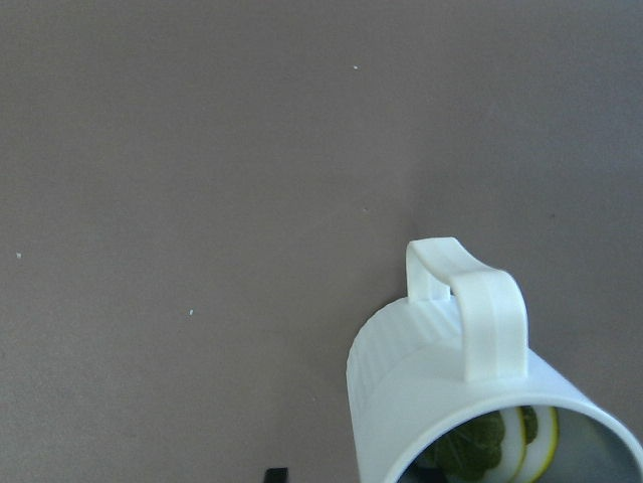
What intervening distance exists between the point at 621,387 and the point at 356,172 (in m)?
0.17

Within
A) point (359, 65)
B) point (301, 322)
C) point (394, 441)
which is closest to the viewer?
point (394, 441)

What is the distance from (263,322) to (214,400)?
4.6cm

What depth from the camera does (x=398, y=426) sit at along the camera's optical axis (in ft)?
0.46

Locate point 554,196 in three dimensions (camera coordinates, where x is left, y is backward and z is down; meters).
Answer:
(-0.104, -0.209, -0.021)

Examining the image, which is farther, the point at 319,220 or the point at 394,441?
the point at 319,220

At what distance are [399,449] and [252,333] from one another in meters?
0.10

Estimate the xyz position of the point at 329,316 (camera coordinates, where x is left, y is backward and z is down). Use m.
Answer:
(-0.003, -0.216, 0.033)

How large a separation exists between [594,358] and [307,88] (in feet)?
0.61

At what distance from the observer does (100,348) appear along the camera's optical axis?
215mm

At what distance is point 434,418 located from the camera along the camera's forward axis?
5.07 inches

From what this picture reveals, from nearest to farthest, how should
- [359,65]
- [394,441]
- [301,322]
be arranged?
[394,441], [359,65], [301,322]

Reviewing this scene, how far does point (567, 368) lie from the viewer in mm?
228

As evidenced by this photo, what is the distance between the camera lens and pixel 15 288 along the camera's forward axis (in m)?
0.21

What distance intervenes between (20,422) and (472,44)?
0.27 metres

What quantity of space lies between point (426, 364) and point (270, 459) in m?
0.12

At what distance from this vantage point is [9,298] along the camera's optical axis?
0.684 ft

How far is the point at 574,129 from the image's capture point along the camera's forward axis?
20.4 centimetres

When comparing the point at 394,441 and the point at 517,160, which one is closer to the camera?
the point at 394,441

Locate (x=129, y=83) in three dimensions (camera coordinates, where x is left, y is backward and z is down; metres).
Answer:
(0.079, -0.192, -0.066)

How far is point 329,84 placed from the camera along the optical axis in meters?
0.20

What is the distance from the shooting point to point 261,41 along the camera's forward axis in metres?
0.19

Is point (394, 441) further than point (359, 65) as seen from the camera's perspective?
No
